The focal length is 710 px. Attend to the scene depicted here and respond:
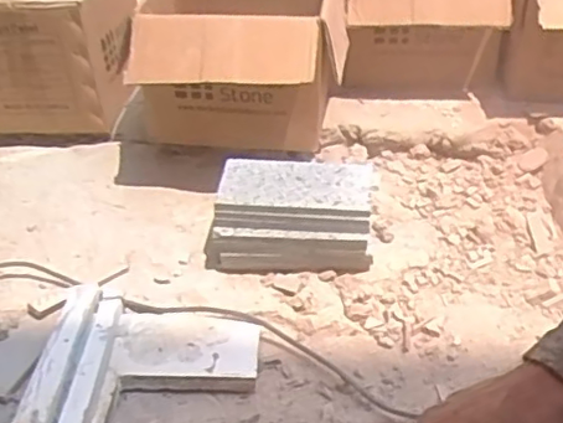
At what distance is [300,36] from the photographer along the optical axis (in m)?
0.971

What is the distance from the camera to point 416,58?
1246mm

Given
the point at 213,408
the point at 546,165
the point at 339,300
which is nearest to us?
the point at 213,408

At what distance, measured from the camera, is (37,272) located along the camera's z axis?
37.34 inches

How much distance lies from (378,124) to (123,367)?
0.621m

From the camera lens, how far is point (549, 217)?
3.398 ft

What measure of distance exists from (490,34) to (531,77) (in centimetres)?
9.9

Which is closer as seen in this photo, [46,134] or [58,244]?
[58,244]

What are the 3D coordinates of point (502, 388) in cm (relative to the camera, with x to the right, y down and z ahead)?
(12.1, 9.7, 38.4)

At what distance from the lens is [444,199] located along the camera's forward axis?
110.8cm

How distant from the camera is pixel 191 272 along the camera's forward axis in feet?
3.108

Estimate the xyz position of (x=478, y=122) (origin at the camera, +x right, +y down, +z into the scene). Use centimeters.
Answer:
(32.9, -15.0, 118.0)

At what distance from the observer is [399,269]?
3.095 feet

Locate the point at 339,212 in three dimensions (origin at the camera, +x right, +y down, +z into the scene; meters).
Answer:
(0.073, 0.002, 0.891)

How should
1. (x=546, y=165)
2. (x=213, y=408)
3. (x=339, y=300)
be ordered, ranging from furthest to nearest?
(x=546, y=165) > (x=339, y=300) > (x=213, y=408)

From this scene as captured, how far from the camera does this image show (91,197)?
108.1cm

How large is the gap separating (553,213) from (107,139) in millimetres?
726

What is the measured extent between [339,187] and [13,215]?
0.479 metres

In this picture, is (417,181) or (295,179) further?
(417,181)

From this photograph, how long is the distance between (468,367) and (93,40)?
746mm

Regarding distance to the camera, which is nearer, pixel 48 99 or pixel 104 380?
pixel 104 380

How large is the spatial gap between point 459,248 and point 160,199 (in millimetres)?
454

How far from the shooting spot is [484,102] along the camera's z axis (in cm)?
118.6
